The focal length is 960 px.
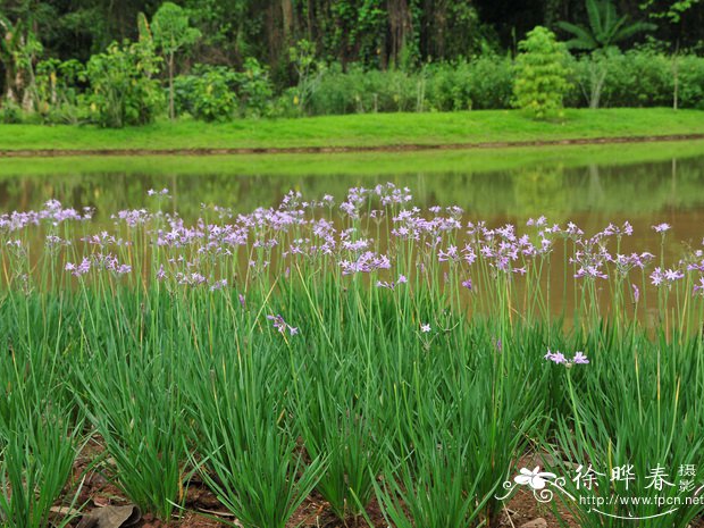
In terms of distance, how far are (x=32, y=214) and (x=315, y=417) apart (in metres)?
1.87

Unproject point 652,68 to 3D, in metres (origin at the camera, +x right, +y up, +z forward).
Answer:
(7.07, 4.60, 22.70)

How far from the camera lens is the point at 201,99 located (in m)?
19.6

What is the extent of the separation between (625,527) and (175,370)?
1303 millimetres

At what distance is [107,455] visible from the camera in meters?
2.86

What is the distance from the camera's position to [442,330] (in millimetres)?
2575

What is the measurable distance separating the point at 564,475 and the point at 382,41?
2390cm

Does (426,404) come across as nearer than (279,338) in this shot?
Yes

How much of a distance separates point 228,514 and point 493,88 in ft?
66.7

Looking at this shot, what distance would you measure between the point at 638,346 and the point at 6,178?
11336 mm

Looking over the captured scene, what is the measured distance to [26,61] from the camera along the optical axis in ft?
68.0

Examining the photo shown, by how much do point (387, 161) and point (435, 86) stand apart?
7221 millimetres

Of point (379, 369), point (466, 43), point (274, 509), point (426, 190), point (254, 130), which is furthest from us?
point (466, 43)

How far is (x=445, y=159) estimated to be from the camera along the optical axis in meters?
15.3

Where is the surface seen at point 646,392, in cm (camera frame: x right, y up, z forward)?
(81, -35, 264)

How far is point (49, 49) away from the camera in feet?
94.3

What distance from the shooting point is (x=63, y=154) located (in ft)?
58.2

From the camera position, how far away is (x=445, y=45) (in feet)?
83.2

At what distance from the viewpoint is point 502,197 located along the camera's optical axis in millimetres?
9978

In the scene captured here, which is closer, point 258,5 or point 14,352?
point 14,352

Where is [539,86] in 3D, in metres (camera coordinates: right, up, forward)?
(3.97, 3.75, 20.36)

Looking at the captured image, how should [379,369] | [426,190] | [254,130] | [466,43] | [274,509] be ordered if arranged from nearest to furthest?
[274,509], [379,369], [426,190], [254,130], [466,43]
